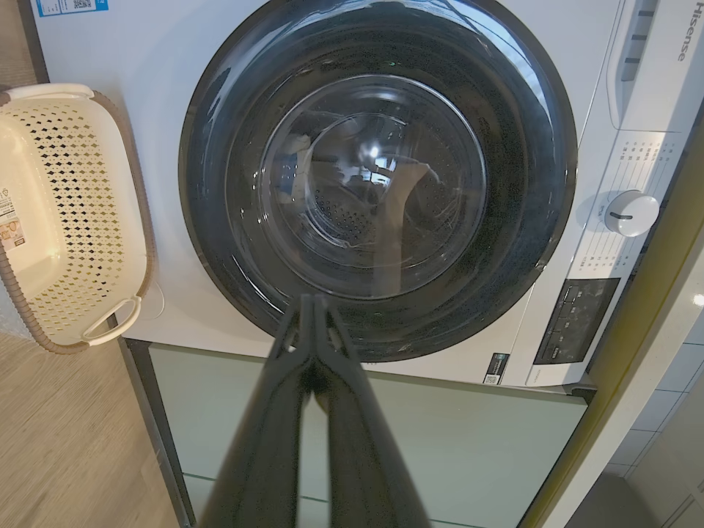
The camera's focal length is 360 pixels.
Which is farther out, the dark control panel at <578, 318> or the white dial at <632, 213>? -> Looks like the dark control panel.
